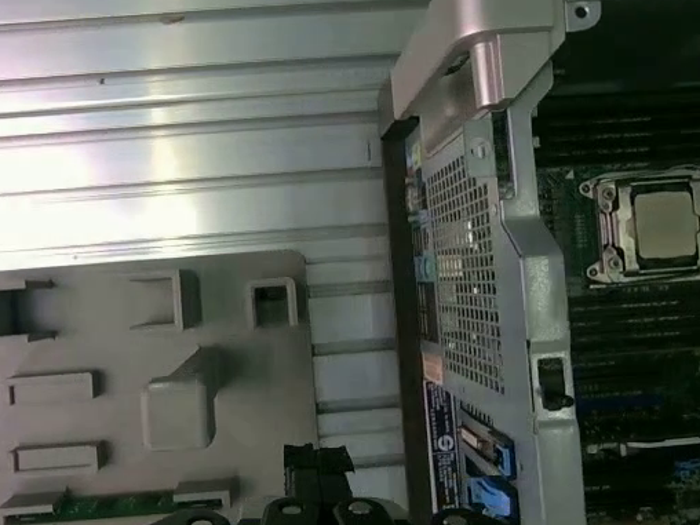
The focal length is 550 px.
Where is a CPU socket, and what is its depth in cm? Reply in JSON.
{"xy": [659, 217], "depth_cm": 35.5}
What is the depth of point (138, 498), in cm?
35.8
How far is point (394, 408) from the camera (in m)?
0.372
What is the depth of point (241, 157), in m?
0.376
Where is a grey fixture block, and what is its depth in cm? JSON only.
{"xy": [73, 386], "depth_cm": 35.2}
